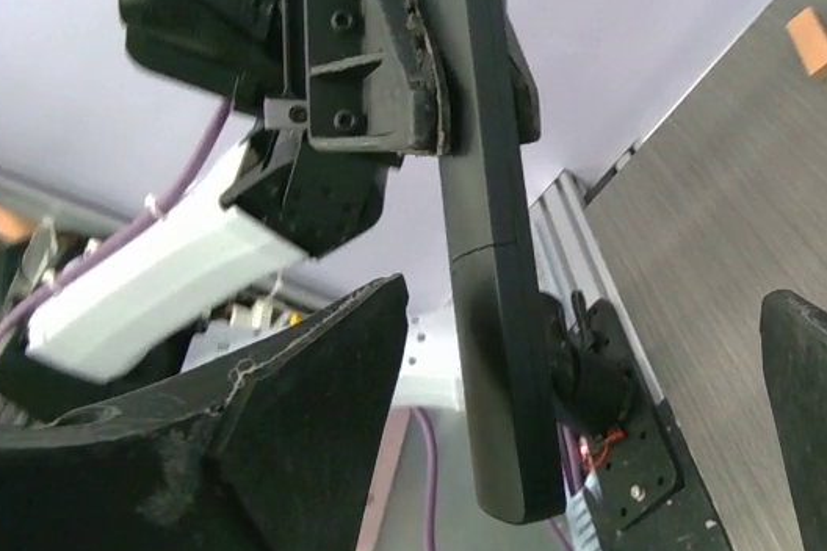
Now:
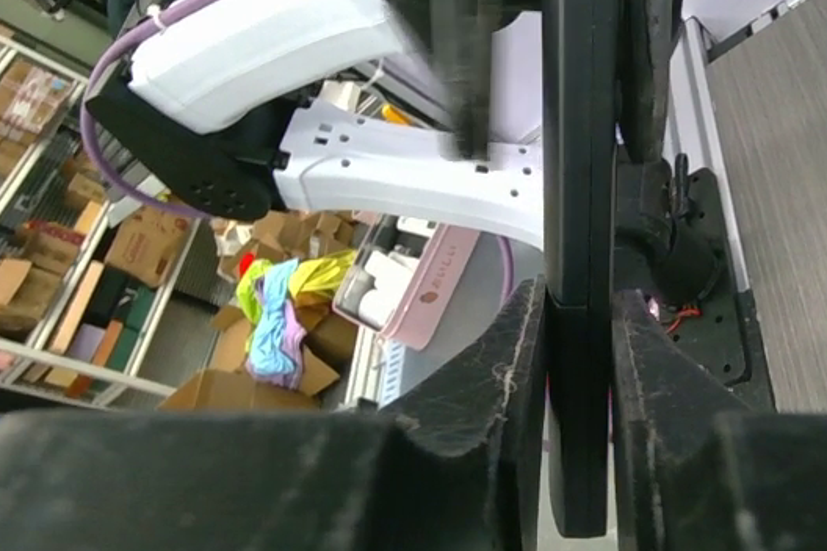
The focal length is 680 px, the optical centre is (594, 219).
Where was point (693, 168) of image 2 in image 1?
[590, 301]
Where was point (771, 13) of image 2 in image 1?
[629, 151]
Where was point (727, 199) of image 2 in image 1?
[627, 322]
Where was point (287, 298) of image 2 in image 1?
out of view
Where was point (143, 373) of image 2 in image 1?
out of view
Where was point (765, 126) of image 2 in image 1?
[644, 247]
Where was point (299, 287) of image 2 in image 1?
hidden
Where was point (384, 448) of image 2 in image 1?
on the gripper
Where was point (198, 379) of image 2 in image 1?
out of view
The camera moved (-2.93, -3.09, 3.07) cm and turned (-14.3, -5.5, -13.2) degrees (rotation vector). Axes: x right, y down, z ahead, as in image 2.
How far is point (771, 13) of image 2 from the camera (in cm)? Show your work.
Same point in image 1: (629, 151)
Lens distortion: small
Without the rotation = (629, 151) rotated by (14.3, 5.5, 13.2) degrees = (735, -10)
Disparity in x = 735 - 771 = -36 px
Pixels from centre = 735 - 594 = 141 px
Depth = (focal length × move right - pixels from centre × move ahead) / disparity = (680 × (-2.93) - 141 × 3.07) / (-36) = (-1992.4 - 432.87) / (-36) = -2425.27 / (-36) = 67.4 cm
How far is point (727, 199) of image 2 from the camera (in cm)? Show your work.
Same point in image 1: (627, 322)
Lens distortion: small
Without the rotation = (627, 322) rotated by (14.3, 5.5, 13.2) degrees = (687, 165)
Disparity in x = 687 - 727 = -40 px
Pixels from centre = 687 - 594 = 93 px
Depth = (focal length × move right - pixels from centre × move ahead) / disparity = (680 × (-2.93) - 93 × 3.07) / (-40) = (-1992.4 - 285.51) / (-40) = -2277.91 / (-40) = 56.9 cm
